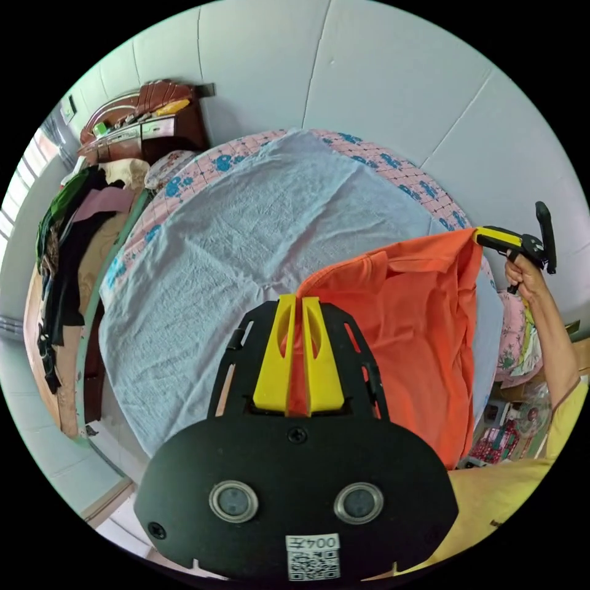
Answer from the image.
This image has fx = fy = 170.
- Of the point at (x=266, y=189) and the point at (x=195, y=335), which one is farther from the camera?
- The point at (x=266, y=189) is the more distant one.
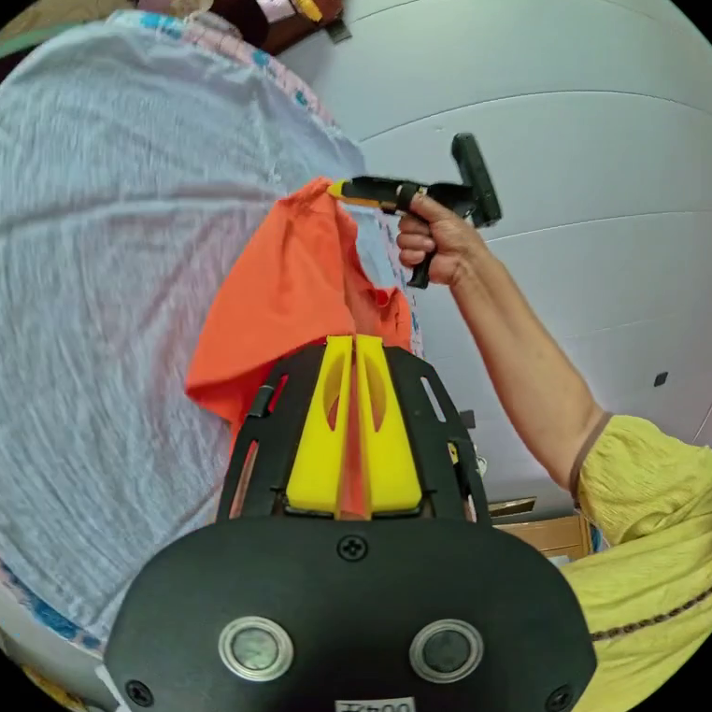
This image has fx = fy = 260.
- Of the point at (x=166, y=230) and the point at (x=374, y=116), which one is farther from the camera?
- The point at (x=374, y=116) is the more distant one.
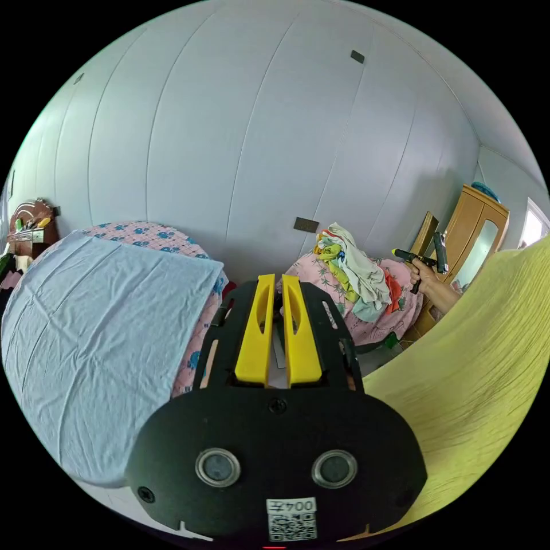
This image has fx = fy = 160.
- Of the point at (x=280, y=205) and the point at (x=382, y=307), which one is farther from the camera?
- The point at (x=280, y=205) is the more distant one.
